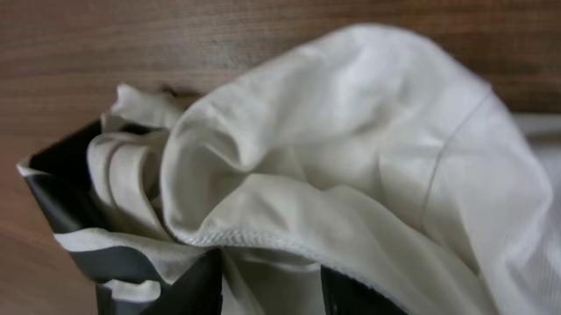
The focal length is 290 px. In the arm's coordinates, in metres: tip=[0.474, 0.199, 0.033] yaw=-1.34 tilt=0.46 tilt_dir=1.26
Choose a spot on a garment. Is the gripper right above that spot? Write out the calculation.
Garment: at (349, 164)
Going straight down, the gripper lands at: (313, 215)
Error right in the picture: about 0.017 m
Error up in the picture: about 0.028 m
Picture right, in the arm's axes = (cos(yaw), sin(yaw)) = (cos(-1.34), sin(-1.34)) = (0.229, -0.973)
Picture up, in the arm's axes = (-sin(yaw), cos(yaw)) = (0.973, 0.229)
Move = error right * picture right + error up * picture up = 0.017 * (0.229, -0.973) + 0.028 * (0.973, 0.229) = (0.031, -0.010) m
Goal = tip + move = (0.474, 0.199) + (0.031, -0.010) = (0.505, 0.189) m
Distance to move = sqrt(0.031^2 + (-0.010)^2) = 0.033 m
Lined up (within 0.02 m)? 0.033 >= 0.02, so no
